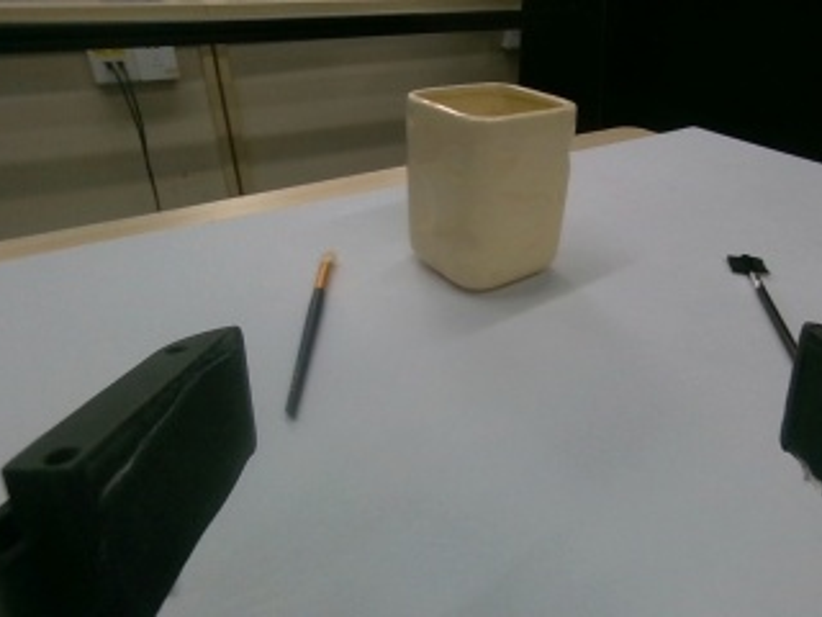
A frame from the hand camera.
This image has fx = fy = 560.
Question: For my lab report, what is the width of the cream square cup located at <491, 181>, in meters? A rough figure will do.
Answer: 0.10 meters

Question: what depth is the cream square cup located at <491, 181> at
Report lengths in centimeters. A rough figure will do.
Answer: 31 centimeters

